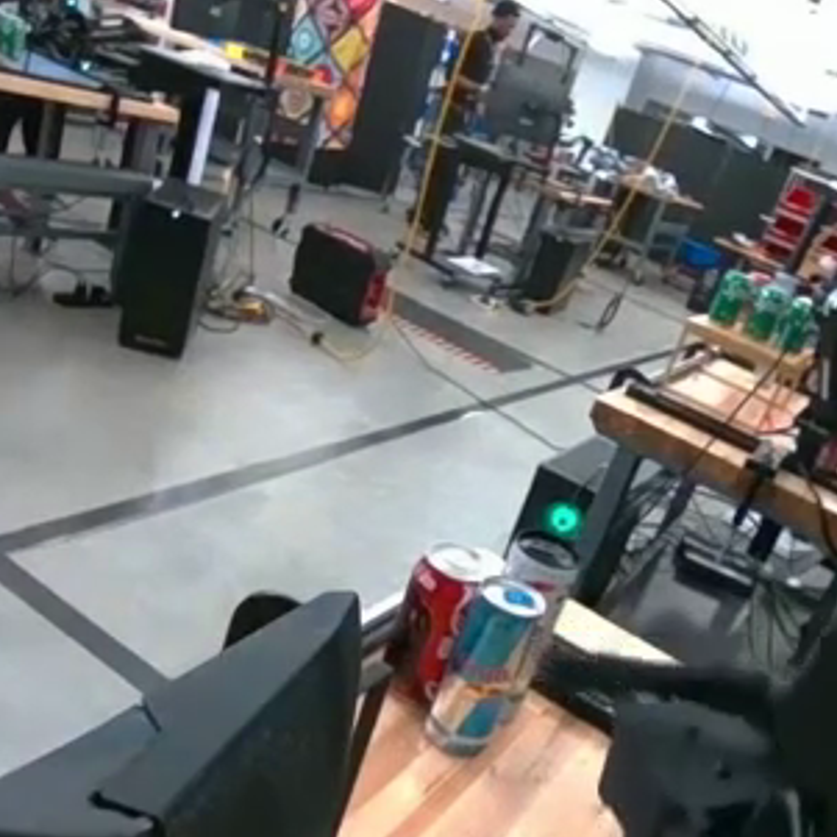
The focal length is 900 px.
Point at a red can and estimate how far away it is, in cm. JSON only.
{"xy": [457, 565], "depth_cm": 70.9}
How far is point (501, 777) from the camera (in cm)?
70.3
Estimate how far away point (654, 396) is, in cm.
204.1
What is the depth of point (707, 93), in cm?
551.2
